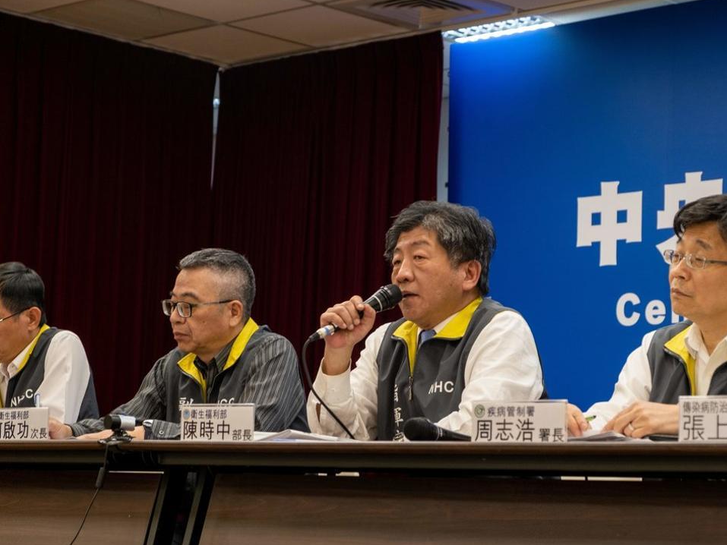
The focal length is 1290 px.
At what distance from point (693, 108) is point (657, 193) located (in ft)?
1.11

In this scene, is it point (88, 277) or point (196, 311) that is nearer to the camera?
point (196, 311)

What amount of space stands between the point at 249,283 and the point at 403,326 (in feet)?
1.56

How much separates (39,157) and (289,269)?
1201mm

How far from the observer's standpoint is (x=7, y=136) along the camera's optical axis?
5504mm

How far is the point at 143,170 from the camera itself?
19.6 ft

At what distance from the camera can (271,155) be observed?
19.8 feet

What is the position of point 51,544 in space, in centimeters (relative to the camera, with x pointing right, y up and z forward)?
(-54, -47, 223)

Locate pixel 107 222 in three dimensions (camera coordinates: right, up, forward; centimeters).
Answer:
(-115, 23, 584)

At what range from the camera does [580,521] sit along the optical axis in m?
1.67

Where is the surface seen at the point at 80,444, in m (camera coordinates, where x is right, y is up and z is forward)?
(-0.46, -0.28, 2.13)

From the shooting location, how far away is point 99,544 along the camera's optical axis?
7.07 feet

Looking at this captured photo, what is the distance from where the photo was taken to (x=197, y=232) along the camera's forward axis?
6.20 metres

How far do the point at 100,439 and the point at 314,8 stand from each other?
334 cm

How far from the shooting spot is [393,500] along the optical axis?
1861mm

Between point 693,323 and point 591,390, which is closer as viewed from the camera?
point 693,323

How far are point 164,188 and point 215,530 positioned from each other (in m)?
4.15

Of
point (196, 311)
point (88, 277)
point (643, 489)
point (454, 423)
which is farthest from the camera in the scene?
point (88, 277)

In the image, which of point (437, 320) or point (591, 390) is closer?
point (437, 320)

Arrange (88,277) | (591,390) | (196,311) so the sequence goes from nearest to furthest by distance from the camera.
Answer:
(196,311)
(591,390)
(88,277)

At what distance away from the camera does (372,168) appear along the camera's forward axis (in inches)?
224

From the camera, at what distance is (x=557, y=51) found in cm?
514

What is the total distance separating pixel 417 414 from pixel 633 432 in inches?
29.4
